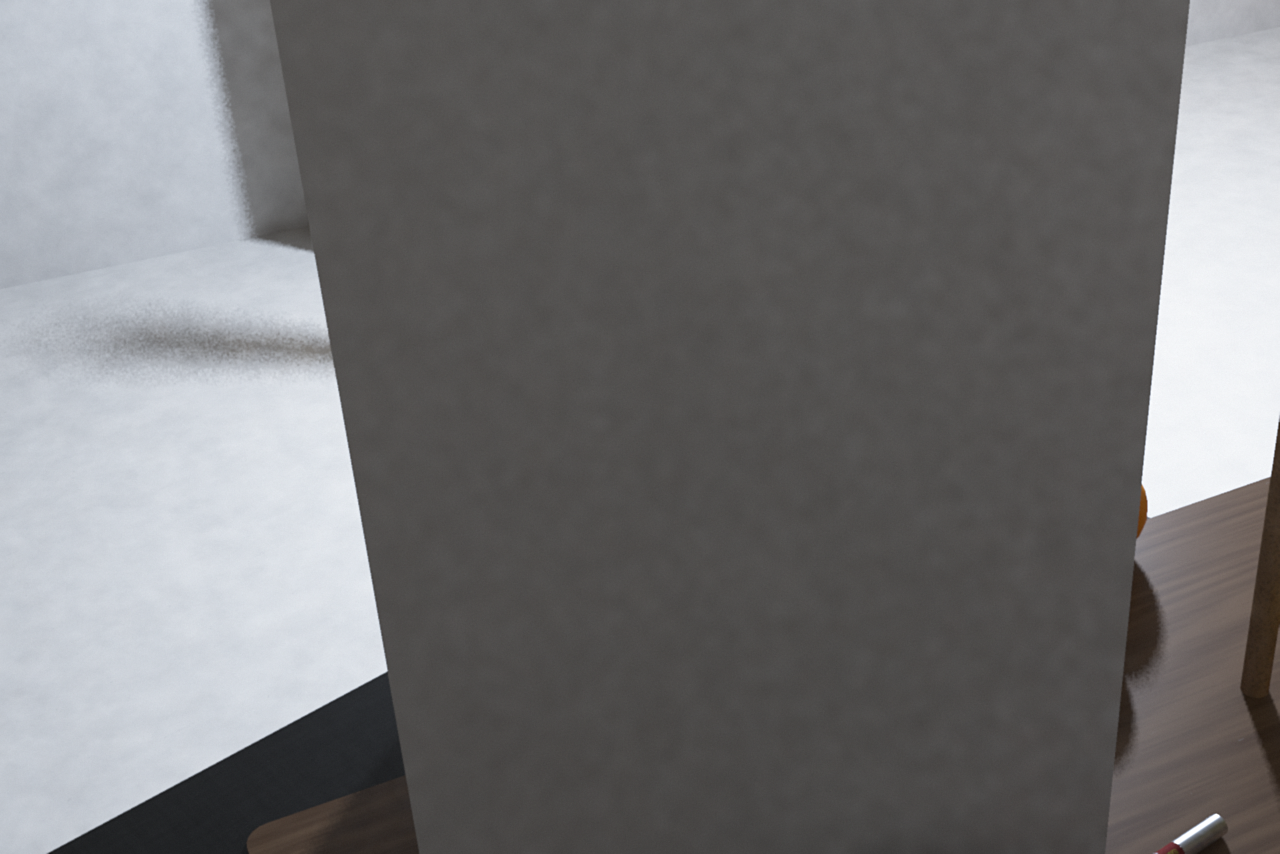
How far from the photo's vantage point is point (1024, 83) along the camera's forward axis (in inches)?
20.96

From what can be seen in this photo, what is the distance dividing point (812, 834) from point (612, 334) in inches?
9.45

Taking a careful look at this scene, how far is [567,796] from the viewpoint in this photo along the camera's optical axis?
0.664 m

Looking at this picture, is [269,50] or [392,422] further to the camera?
[269,50]

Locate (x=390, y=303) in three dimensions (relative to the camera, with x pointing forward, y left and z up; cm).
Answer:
(55.3, 8.1, 4.0)

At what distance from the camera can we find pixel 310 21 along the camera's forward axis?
0.505m

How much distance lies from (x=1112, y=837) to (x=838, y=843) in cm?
20.9

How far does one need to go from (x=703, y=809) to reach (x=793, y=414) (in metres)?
0.180

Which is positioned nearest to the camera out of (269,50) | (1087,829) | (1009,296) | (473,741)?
(1009,296)

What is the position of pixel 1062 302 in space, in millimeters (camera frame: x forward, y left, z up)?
(572, -141, 42)

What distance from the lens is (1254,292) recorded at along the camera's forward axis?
8.913 ft

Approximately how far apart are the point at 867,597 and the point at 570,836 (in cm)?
15.6

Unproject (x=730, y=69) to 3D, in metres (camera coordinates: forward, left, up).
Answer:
(0.523, -0.028, 0.109)

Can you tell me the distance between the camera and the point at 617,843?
678 millimetres

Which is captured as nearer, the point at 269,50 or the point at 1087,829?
the point at 1087,829

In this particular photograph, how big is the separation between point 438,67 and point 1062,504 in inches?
10.64

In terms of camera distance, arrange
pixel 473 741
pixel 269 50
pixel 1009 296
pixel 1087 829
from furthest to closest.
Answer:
pixel 269 50, pixel 1087 829, pixel 473 741, pixel 1009 296

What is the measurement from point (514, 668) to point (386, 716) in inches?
13.34

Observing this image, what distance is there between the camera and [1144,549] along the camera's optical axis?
3.394ft

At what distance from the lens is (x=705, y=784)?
0.666 m

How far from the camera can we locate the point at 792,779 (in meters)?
0.669

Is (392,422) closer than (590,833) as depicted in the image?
Yes

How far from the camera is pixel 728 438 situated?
588 mm
